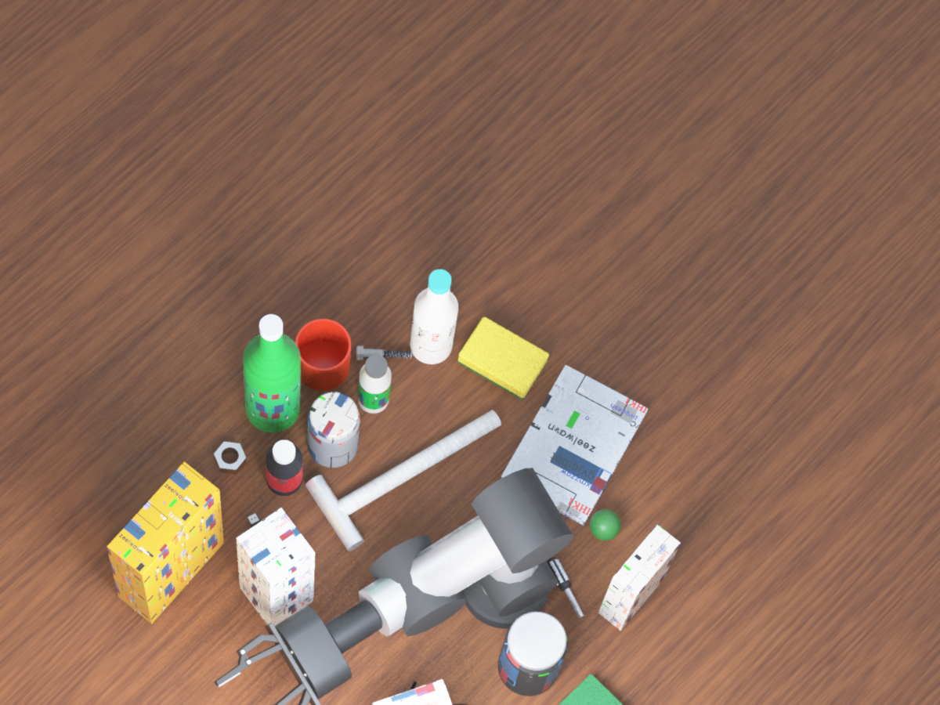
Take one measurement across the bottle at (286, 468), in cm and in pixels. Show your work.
Physical size ≈ 4.8 cm
Endpoints: (265, 468), (301, 468)
Apparent size = 301 - 265 = 36 px
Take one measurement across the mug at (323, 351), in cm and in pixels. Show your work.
Physical size ≈ 10.0 cm
Endpoints: (323, 319), (323, 390)
Apparent size = 390 - 319 = 71 px
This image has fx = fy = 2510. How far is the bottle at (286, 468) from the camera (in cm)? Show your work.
Depth = focal length × physical size / apparent size = 2510 × 4.8 / 36 = 334.7 cm
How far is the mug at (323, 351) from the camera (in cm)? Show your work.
Depth = focal length × physical size / apparent size = 2510 × 10.0 / 71 = 353.5 cm
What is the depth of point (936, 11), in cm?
380.7
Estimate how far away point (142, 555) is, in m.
3.169
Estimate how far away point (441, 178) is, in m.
3.648
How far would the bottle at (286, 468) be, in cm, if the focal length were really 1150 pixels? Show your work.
Depth = focal length × physical size / apparent size = 1150 × 4.8 / 36 = 153.3 cm
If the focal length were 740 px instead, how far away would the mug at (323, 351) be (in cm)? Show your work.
Depth = focal length × physical size / apparent size = 740 × 10.0 / 71 = 104.2 cm
